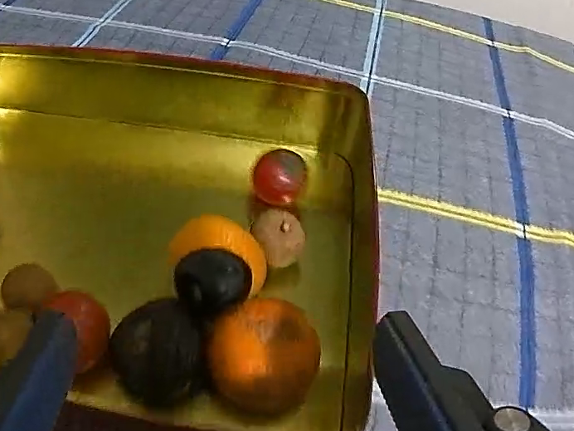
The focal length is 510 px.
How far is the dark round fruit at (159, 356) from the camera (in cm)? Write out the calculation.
Actual span ≈ 3.7 cm
Endpoints: (138, 308), (180, 402)
Span in the image = √((180 - 138)² + (402 - 308)²) = 103 px
Distance = focal length × actual span / span in the image = 510 × 3.7 / 103 = 18.3 cm
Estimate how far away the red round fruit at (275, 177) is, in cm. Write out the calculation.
Actual span ≈ 2.6 cm
Endpoints: (252, 177), (306, 177)
Span in the image = 306 - 252 = 54 px
Distance = focal length × actual span / span in the image = 510 × 2.6 / 54 = 24.6 cm
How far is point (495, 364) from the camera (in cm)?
19.3
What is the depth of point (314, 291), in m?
0.220
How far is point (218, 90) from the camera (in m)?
0.263
